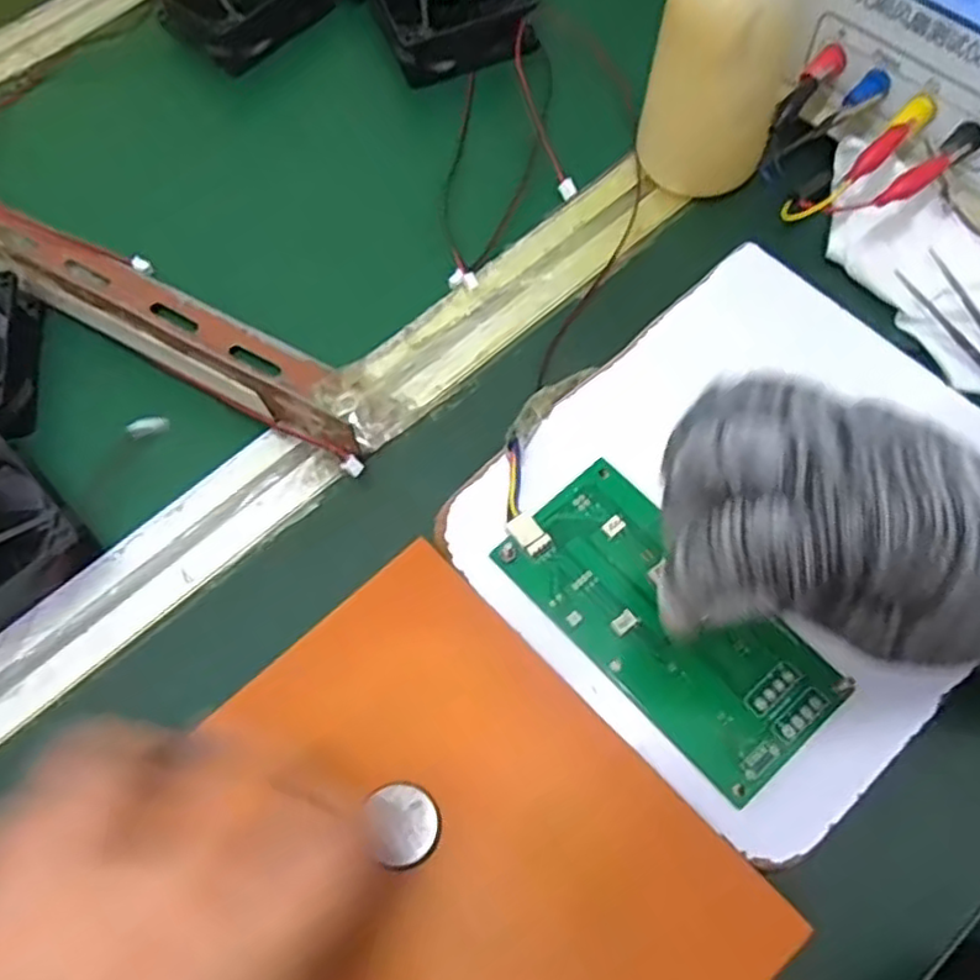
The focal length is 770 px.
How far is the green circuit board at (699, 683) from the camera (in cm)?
30.1
